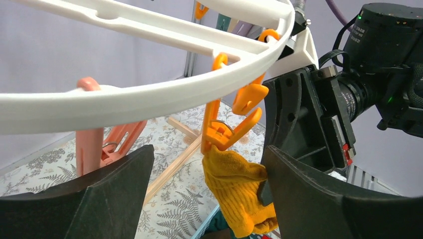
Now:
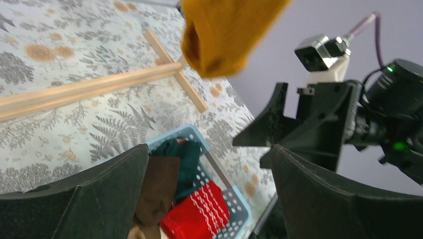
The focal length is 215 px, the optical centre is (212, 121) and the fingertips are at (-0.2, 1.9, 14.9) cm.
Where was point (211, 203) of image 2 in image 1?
out of view
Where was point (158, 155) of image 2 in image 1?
[213, 230]
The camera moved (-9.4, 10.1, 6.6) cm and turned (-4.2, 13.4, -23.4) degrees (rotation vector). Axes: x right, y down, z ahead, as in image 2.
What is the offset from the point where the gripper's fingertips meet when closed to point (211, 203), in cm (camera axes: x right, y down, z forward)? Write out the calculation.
In image 1: out of view, so can't triangulate
Estimated depth ≈ 37.9 cm
Right of the camera = (x − centre x) × depth / focal length = (211 − 212) × 37.9 / 215 = -0.2 cm
Down from the camera = (y − centre y) × depth / focal length = (203 − 121) × 37.9 / 215 = 14.5 cm
Offset = (right, down, depth) − fingertips = (-0.2, 14.5, 37.9) − (-0.2, 1.9, 14.9) = (0.0, 12.6, 23.0) cm
Between the fingers? no
